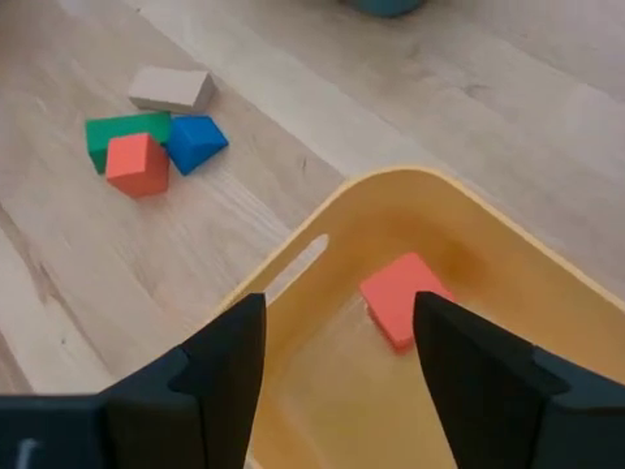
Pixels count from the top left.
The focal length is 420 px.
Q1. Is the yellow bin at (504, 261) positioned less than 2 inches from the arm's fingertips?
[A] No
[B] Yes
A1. [A] No

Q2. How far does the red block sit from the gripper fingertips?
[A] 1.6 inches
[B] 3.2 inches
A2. [B] 3.2 inches

